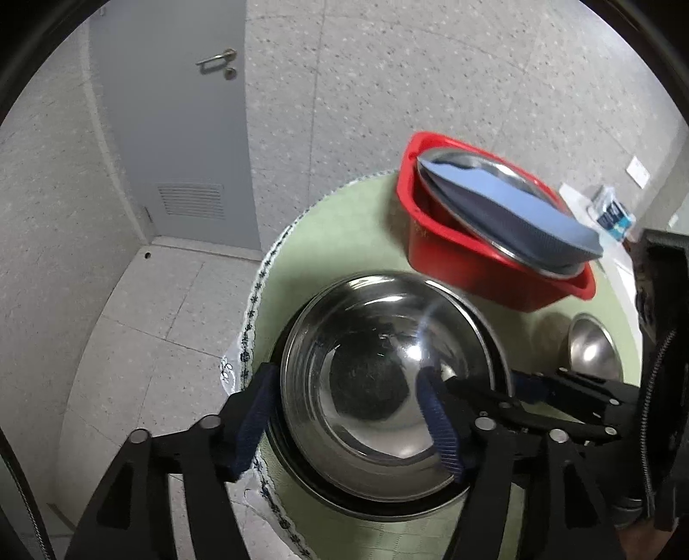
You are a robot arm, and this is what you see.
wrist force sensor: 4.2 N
depth check: pixel (x=144, y=132) vs the round tabletop at (x=345, y=224), which is farther Answer: pixel (x=144, y=132)
Range to the large steel plate at (x=487, y=160) in millimeters? Digits only. Answer: 338
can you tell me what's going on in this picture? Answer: a black gripper is reaching over a round table with a green cloth, where there are shiny metal bowls and a red tub with dishes in it, and a grey door is in the background.
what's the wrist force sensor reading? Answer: 4.2 N
need distance the round tabletop at (x=345, y=224) to the large steel plate at (x=487, y=160)
(Unit: millimeters) Digits only. Answer: 246
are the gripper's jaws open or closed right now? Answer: they're open
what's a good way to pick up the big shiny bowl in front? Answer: grip it by the rim
What's the range from the camera to pixel (x=144, y=275) in millimeters? Digits only. Answer: 1459
